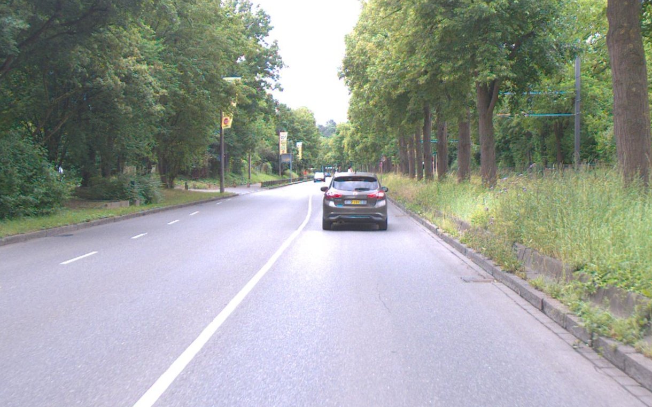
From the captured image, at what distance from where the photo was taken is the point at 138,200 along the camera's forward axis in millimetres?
38482

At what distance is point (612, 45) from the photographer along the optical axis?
1437 cm

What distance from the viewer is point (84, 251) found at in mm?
18259

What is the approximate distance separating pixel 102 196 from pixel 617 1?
28.5m

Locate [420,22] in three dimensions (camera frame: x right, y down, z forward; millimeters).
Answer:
(3080, -5596, 27665)

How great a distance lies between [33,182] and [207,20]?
21076mm

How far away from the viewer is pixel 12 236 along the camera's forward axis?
20.8 m

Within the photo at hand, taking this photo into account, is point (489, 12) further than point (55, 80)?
No

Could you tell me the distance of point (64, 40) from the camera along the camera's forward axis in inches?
1099

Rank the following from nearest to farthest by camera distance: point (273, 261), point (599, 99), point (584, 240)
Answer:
point (584, 240)
point (273, 261)
point (599, 99)

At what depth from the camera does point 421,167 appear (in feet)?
203

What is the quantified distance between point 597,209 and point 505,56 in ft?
54.4

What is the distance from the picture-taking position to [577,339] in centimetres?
798

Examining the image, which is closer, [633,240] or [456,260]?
[633,240]

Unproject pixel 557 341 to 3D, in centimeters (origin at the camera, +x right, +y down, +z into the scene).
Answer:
(213, 122, 791)

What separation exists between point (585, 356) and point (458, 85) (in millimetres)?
24616

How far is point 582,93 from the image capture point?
7087 centimetres

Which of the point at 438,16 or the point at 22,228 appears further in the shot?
the point at 438,16

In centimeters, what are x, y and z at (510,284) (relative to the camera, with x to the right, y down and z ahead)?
(258, 108, 1202)

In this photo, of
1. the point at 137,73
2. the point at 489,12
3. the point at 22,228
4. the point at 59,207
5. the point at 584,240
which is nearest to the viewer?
the point at 584,240

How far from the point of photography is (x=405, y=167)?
254ft

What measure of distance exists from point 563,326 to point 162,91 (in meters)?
31.8

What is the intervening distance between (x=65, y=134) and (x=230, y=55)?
13099mm
